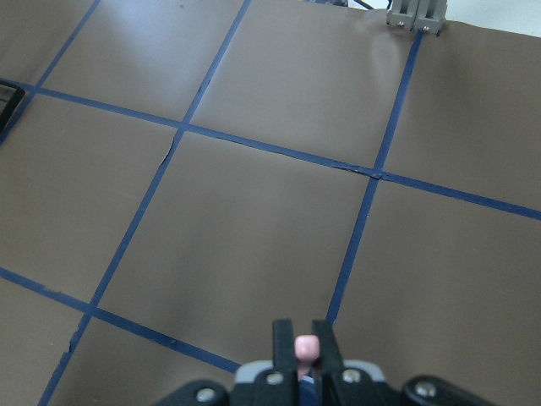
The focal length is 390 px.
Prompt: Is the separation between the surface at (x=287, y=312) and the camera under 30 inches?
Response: yep

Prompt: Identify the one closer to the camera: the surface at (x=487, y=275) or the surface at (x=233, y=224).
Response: the surface at (x=487, y=275)

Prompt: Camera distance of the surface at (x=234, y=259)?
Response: around 16.4 inches

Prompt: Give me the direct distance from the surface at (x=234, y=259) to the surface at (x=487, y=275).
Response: around 9.8 inches

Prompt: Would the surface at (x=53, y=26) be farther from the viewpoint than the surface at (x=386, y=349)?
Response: yep

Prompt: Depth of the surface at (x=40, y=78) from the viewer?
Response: around 22.1 inches

